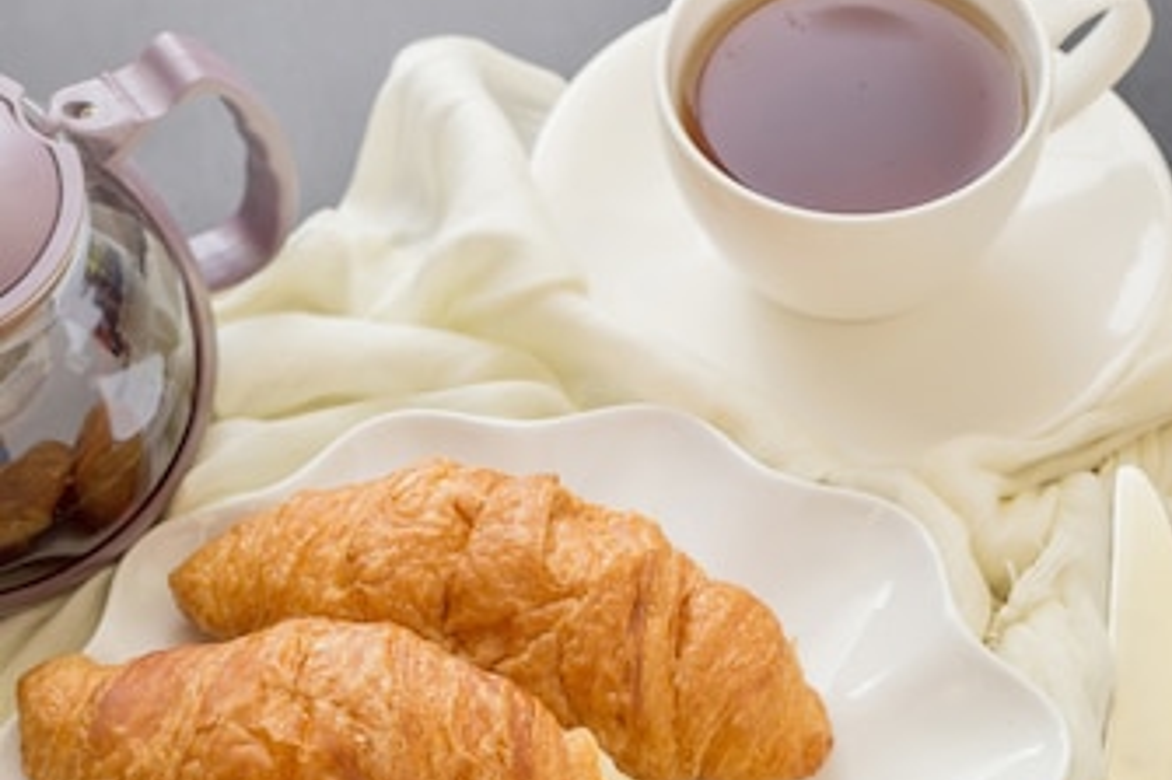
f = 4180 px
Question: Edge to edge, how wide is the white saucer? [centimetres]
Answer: 13.6cm

